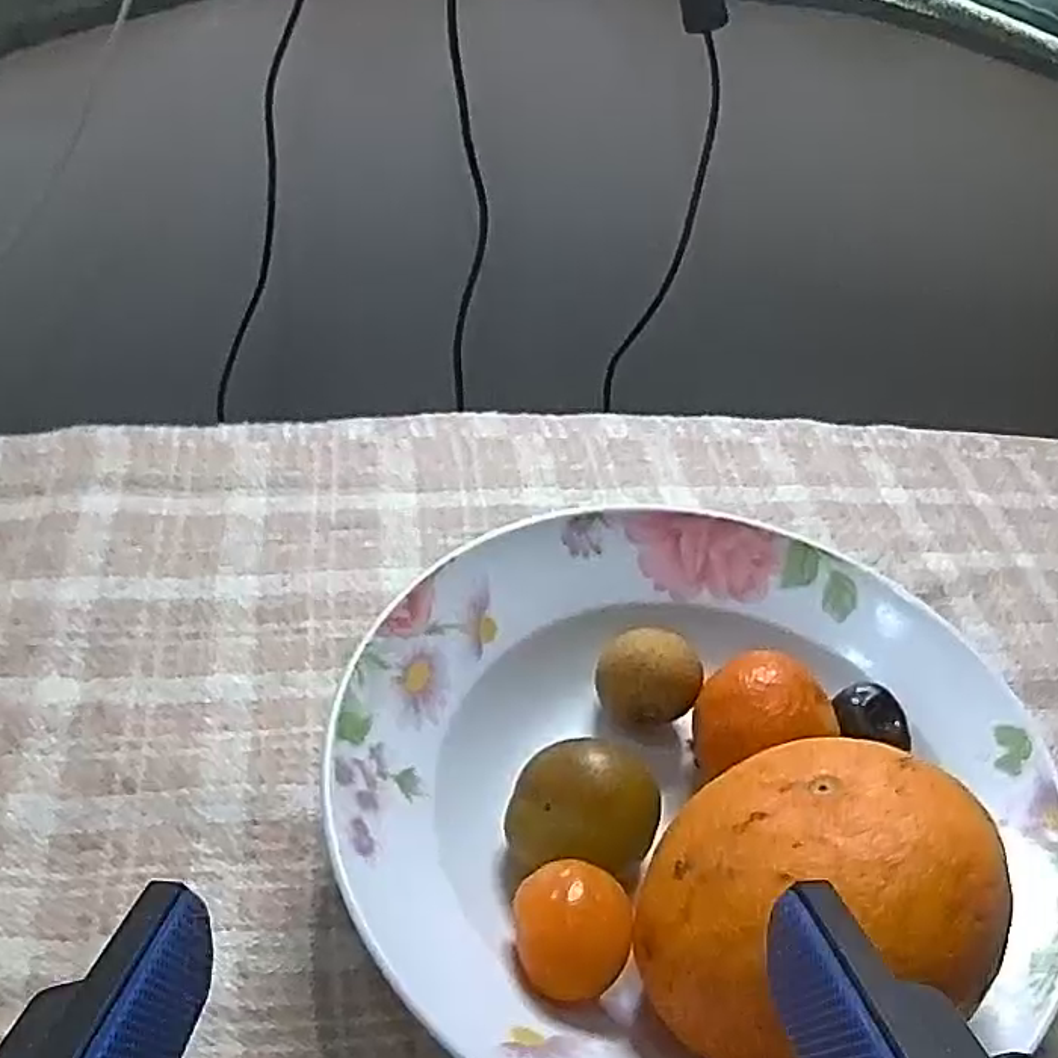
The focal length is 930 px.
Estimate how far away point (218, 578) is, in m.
0.267
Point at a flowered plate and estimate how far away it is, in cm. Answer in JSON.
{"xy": [478, 671], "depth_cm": 22.4}
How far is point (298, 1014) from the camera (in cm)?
18.0
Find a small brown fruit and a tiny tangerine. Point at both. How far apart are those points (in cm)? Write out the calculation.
Small brown fruit: pixel (646, 677), depth ≈ 22.4 cm
Tiny tangerine: pixel (570, 910), depth ≈ 17.2 cm
Gap in the image plane ≈ 4.8 cm
Depth gap = 22.4 - 17.2 = 5.2 cm
Straight-line distance = √(gap in the image plane² + depth gap²) = √(4.8² + 5.2²) = 7.1 cm
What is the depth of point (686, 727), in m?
0.236
